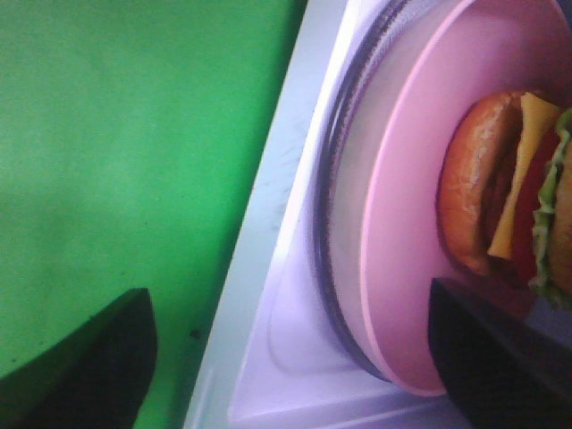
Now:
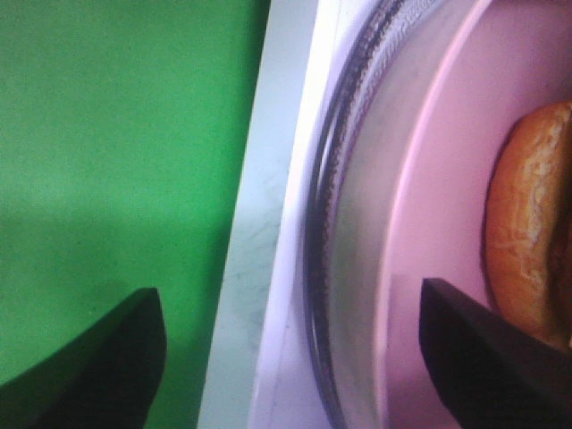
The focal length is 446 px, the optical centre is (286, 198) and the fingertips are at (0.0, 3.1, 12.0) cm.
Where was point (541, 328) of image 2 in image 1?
[472, 249]
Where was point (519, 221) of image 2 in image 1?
[465, 169]
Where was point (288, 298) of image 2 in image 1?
[305, 194]
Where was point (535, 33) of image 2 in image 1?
[497, 39]
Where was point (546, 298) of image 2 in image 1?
[478, 226]
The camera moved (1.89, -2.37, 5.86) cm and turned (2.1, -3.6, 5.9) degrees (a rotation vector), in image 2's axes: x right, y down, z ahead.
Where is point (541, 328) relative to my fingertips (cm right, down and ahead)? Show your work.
Same point in image 1: (472, 249)
Lens distortion: small
With the camera's turn undone = (472, 249) rotated by (-2.1, 3.6, -5.9) degrees = (512, 246)
Parallax in y = 246 - 328 = -82 px
Pixels from centre = 246 - 198 = 48 px
Depth = (focal length * move down - pixels from centre * move ahead) / parallax = (446 * (-2.37) - 48 * 5.86) / (-82) = (-1057.02 - 281.28) / (-82) = -1338.3 / (-82) = 16.3 cm
Right of the camera = (x - centre x) * depth / focal length = (541 - 286) * 16.3 / 446 = 9.3 cm
Down from the camera = (y - centre y) * depth / focal length = (328 - 198) * 16.3 / 446 = 4.8 cm
Offset = (right, down, depth) - fingertips = (9.3, 4.8, 16.3) - (0.0, 3.1, 12.0) = (9.3, 1.7, 4.3) cm
Between the fingers? no
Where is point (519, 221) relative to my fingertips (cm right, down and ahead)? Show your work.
Same point in image 1: (465, 169)
Lens distortion: small
With the camera's turn undone = (465, 169) rotated by (-2.1, 3.6, -5.9) degrees = (495, 165)
Parallax in y = 165 - 221 = -56 px
Pixels from centre = 165 - 198 = -33 px
Depth = (focal length * move down - pixels from centre * move ahead) / parallax = (446 * (-2.37) - (-33) * 5.86) / (-56) = (-1057.02 - (-193.38)) / (-56) = -863.64 / (-56) = 15.4 cm
Right of the camera = (x - centre x) * depth / focal length = (519 - 286) * 15.4 / 446 = 8.0 cm
Down from the camera = (y - centre y) * depth / focal length = (221 - 198) * 15.4 / 446 = 0.8 cm
Offset = (right, down, depth) - fingertips = (8.0, 0.8, 15.4) - (0.0, 3.1, 12.0) = (8.0, -2.3, 3.4) cm
Between the fingers? no
